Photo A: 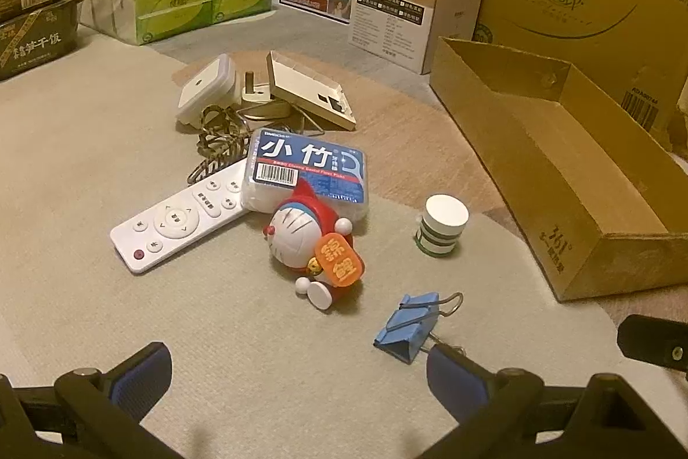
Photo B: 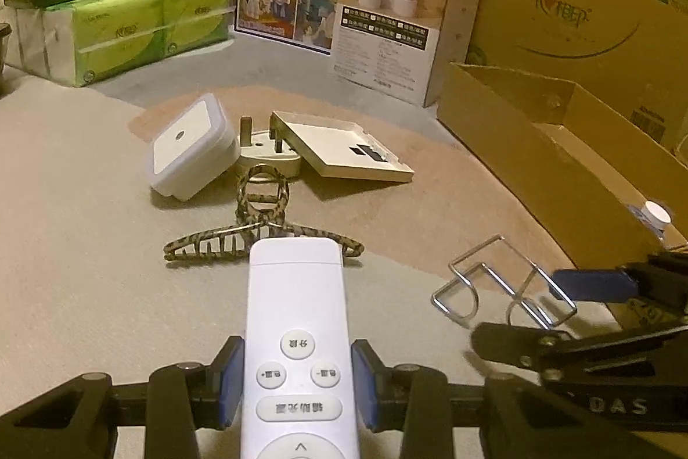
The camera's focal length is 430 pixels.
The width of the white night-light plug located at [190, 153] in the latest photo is 2.6in.
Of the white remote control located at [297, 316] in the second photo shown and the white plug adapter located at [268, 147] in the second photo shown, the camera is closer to the white remote control.
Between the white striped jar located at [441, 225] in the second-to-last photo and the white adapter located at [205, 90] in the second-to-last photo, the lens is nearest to the white striped jar.
